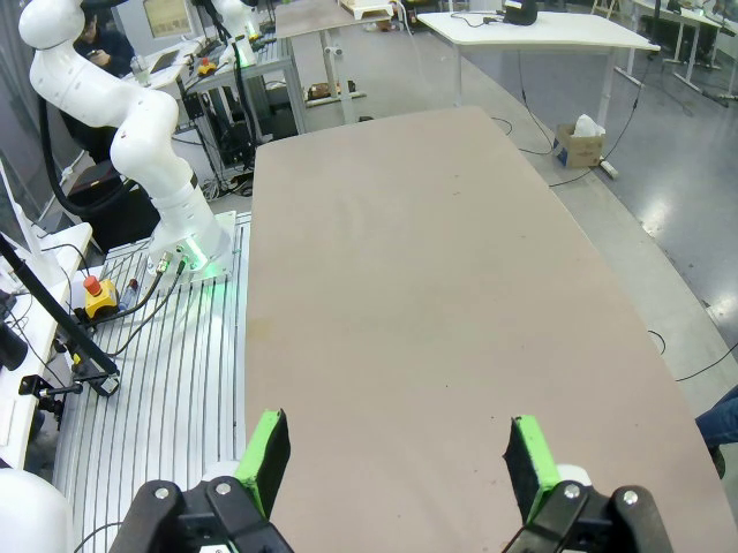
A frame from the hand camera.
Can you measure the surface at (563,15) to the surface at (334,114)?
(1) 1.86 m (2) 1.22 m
1

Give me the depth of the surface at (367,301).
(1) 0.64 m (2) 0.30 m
1

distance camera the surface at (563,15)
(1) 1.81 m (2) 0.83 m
1

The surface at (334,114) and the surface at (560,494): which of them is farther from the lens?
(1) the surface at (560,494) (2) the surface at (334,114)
2

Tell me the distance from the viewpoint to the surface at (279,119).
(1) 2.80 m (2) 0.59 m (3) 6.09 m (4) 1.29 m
1

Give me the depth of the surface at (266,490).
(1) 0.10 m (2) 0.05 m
1

